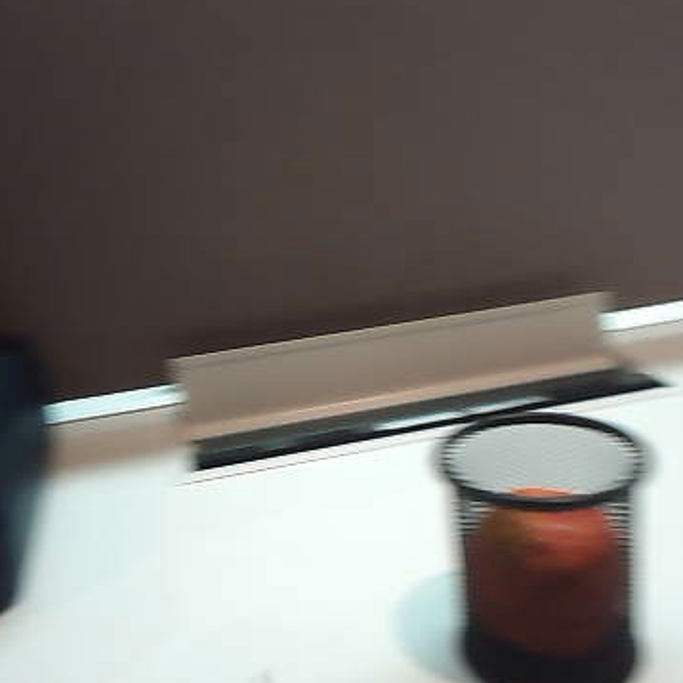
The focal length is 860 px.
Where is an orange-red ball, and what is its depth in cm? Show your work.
Position in the image: (544, 565)
Opposite edges: (472, 581), (620, 581)
Size in pixels = 620 − 472 = 148 px
Real size ≈ 6.1 cm
Depth = focal length × real size ÷ size in pixels = 860 × 6.1 ÷ 148 = 35.4 cm
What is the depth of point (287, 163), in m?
0.668
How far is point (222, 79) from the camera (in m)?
0.635
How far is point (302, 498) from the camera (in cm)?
55.5
